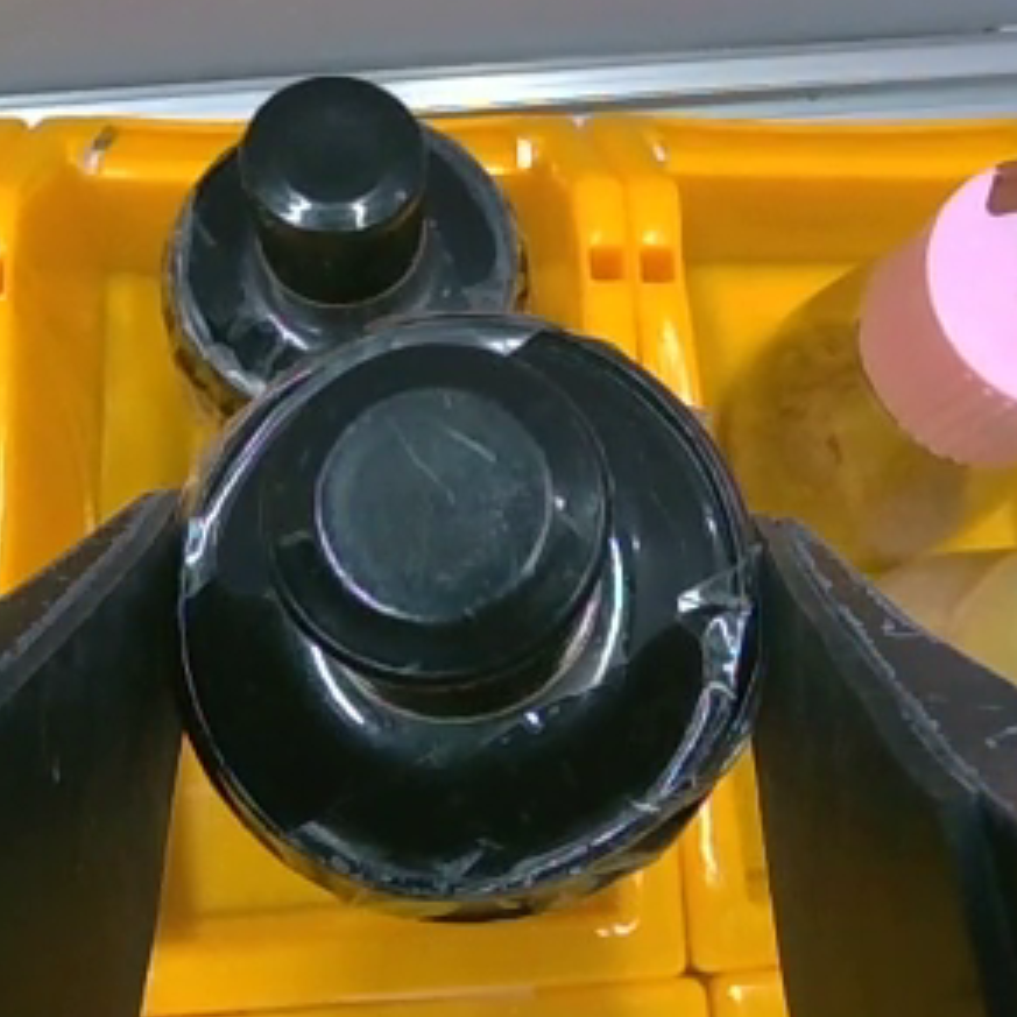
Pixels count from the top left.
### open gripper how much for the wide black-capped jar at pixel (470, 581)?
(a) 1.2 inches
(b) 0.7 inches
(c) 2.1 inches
c

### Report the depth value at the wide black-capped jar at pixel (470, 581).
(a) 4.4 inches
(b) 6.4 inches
a

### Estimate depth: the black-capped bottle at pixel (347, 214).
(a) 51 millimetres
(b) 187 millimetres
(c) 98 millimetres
b

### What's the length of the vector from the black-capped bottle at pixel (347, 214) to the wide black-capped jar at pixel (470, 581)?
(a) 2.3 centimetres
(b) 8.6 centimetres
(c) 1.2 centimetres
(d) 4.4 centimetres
b

